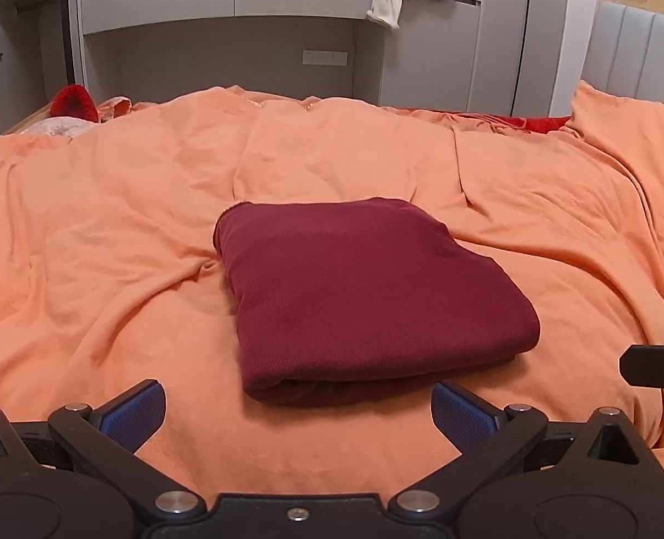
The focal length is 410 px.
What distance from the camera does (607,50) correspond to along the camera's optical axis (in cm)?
123.1

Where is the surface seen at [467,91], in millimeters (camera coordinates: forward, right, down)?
(1914, 713, -921)

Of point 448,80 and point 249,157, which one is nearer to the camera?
point 249,157

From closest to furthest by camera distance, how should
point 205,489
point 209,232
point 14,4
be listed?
point 205,489 < point 209,232 < point 14,4

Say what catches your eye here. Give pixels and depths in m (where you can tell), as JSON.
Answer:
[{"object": "orange duvet", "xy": [73, 246], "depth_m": 0.373}, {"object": "padded headboard", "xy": [651, 54]}, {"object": "dark red garment", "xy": [369, 290], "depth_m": 0.290}]

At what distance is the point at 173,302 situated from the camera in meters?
0.316

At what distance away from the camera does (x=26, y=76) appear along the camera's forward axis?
167.9cm

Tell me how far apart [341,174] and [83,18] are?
1.692 m

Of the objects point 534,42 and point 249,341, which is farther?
point 534,42

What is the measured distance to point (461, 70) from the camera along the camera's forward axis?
6.035 ft

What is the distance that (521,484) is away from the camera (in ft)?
0.203

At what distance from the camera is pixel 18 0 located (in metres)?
1.329

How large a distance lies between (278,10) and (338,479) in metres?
1.860

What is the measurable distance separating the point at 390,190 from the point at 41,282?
1.462 feet

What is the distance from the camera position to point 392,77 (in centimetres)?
182.5

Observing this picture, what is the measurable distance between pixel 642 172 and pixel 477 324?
645 mm

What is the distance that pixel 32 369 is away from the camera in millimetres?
235

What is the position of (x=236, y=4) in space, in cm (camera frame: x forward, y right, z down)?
(150.3, -39.2, -117.2)
